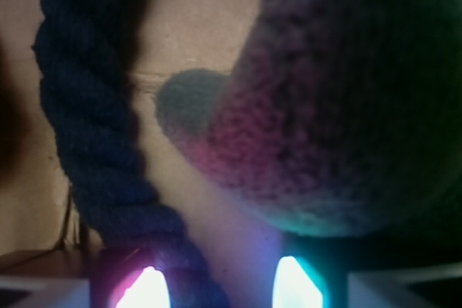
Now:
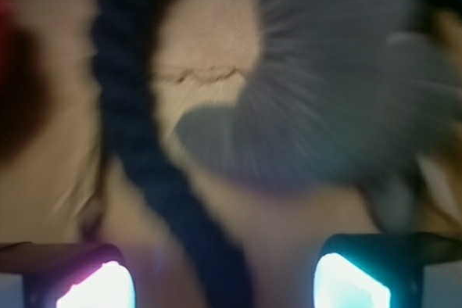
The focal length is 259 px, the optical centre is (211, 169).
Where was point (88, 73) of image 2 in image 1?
moved
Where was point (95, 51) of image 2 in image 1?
moved
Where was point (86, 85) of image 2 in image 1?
moved
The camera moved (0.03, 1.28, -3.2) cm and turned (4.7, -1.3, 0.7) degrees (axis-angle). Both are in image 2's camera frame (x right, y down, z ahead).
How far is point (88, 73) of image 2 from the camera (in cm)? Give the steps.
Same point in image 1: it moved, so can't triangulate
Depth by eye ≈ 7.8 cm
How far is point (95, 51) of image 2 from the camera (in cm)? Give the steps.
Same point in image 1: it moved, so can't triangulate
Depth by eye ≈ 7.7 cm
